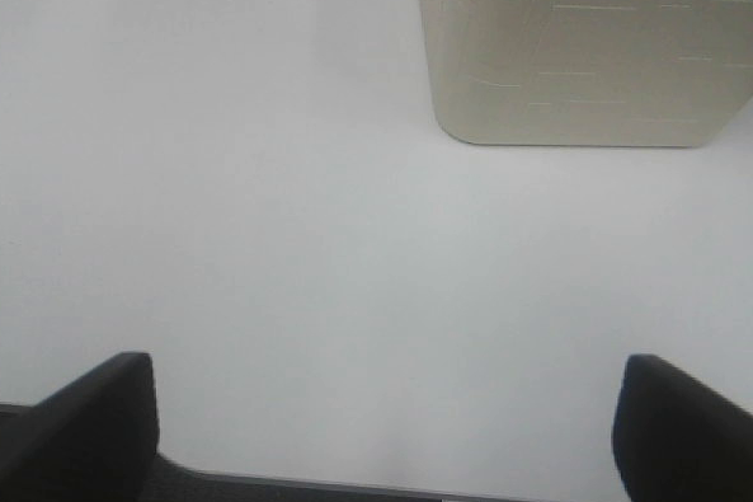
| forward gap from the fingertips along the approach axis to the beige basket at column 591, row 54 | 0.24 m |
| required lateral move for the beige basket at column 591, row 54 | right |
